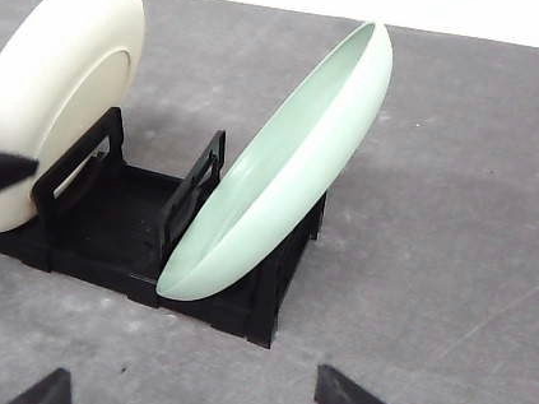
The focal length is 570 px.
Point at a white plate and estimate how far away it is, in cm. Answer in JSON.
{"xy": [305, 144], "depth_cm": 25.0}
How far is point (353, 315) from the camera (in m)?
0.380
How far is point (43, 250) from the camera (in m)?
0.404
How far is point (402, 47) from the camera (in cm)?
62.8
